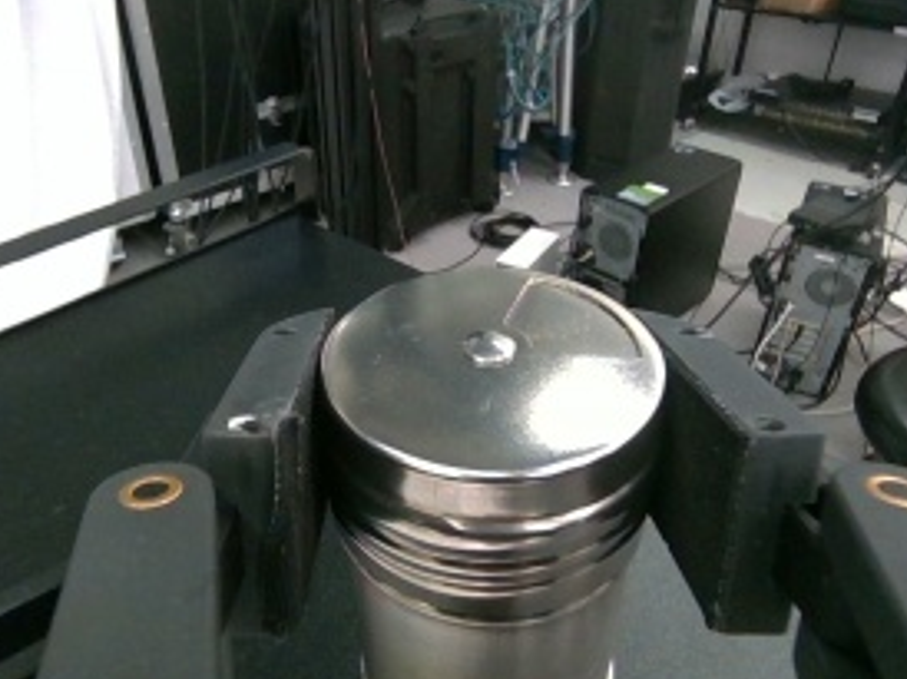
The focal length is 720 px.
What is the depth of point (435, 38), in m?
1.761
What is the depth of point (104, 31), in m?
1.553
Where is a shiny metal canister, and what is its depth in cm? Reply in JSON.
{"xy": [491, 478], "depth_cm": 6.7}
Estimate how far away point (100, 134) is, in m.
1.625
